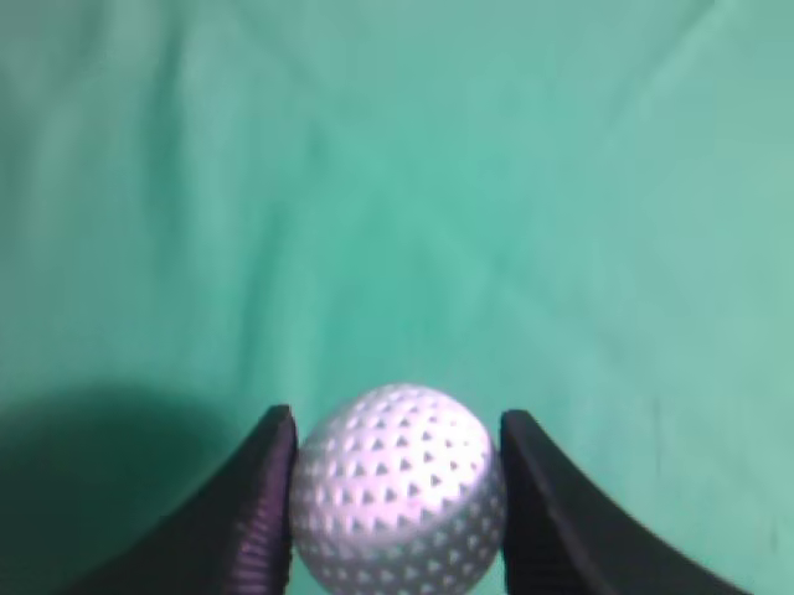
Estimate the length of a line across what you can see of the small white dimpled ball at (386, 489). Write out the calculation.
Physical span ~ 3.4 cm
Opposite edges: (293, 489), (503, 489)
Apparent span = 503 - 293 = 210 px
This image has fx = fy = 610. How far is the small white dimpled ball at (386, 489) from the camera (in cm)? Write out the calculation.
Depth = focal length * physical span / apparent span = 610 * 3.4 / 210 = 9.9 cm
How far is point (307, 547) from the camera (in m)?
0.098
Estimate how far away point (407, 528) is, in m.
0.093
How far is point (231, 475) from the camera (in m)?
0.089
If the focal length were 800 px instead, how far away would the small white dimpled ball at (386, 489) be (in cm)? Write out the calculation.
Depth = focal length * physical span / apparent span = 800 * 3.4 / 210 = 13.0 cm
